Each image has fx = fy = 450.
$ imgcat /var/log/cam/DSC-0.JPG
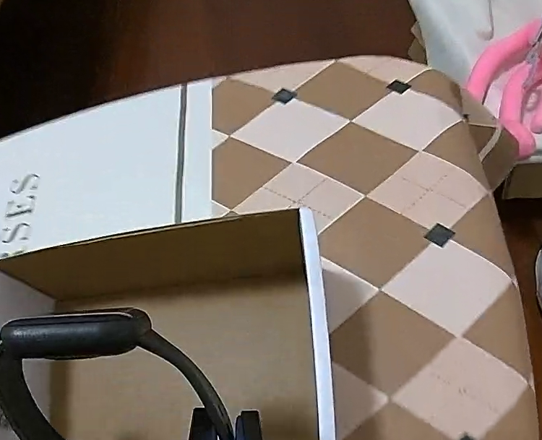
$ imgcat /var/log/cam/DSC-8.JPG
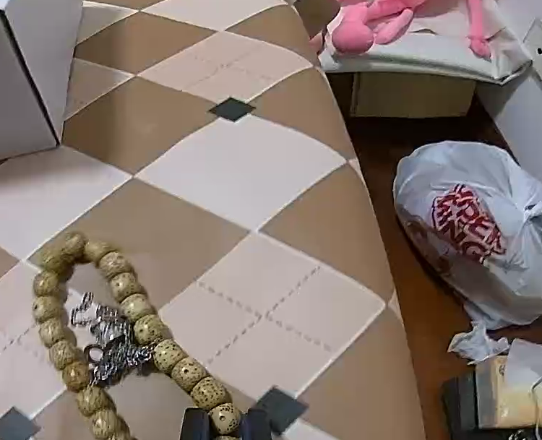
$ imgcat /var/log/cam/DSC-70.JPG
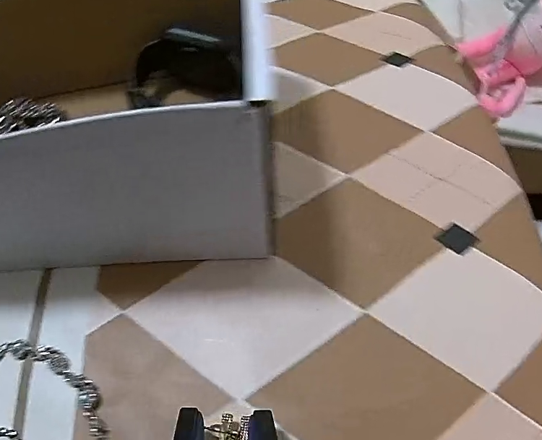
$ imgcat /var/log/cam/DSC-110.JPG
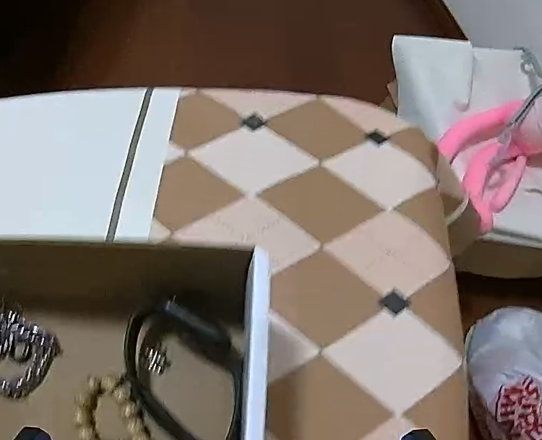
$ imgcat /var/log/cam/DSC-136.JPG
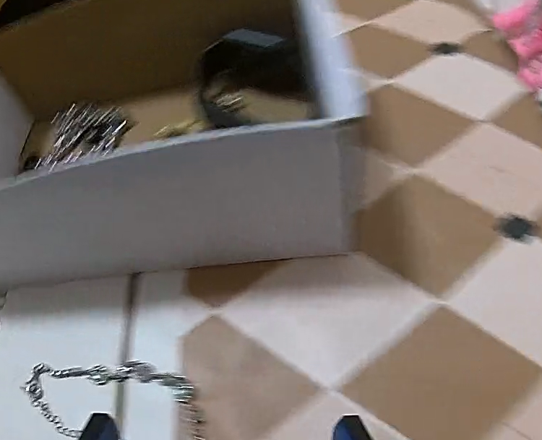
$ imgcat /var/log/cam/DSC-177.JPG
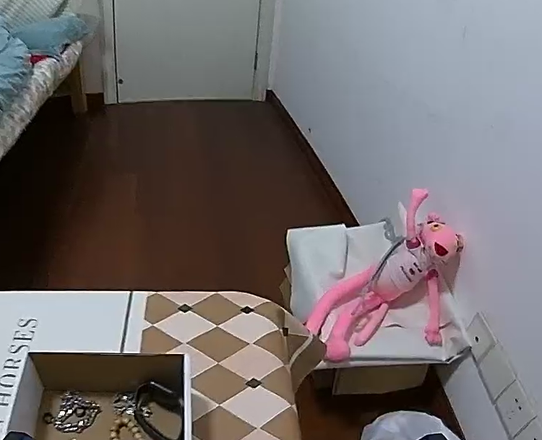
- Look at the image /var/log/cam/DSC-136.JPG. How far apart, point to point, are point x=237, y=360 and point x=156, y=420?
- 3.7cm
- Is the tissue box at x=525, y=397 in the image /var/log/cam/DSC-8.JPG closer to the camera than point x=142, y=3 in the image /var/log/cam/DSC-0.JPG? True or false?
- true
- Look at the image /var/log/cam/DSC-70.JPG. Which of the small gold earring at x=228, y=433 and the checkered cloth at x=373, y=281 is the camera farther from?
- the checkered cloth
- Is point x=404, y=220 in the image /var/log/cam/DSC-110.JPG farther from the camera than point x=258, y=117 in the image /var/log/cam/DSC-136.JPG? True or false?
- true
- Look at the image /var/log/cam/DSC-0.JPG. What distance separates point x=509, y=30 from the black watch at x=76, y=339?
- 83.9cm
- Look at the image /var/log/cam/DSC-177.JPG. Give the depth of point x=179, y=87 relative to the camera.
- 251.3cm
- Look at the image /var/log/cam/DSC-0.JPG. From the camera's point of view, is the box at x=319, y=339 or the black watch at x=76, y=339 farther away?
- the box
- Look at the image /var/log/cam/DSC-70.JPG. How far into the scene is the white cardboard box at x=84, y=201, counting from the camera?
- 12.8cm
